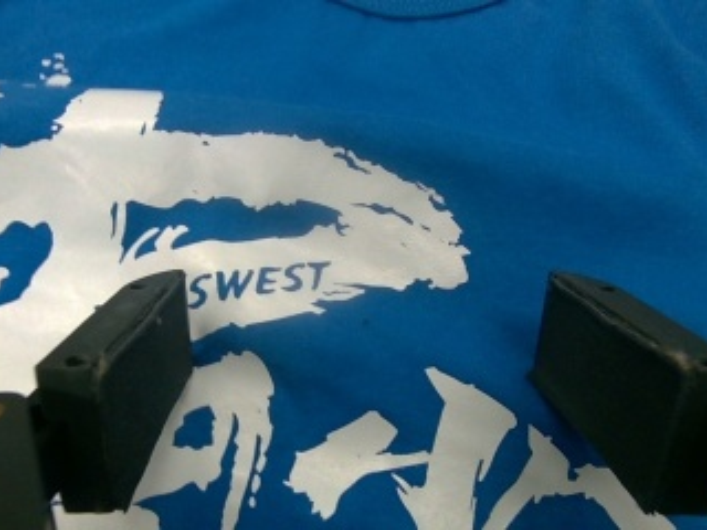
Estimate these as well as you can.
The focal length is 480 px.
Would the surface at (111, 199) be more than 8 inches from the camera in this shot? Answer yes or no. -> no
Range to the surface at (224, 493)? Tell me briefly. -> The depth of the surface at (224, 493) is 3.2 inches.
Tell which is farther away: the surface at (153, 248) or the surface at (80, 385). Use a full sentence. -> Between the surface at (80, 385) and the surface at (153, 248), the one that lies farther from the camera is the surface at (153, 248).
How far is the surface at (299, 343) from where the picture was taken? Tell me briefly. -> The depth of the surface at (299, 343) is 3.5 inches.
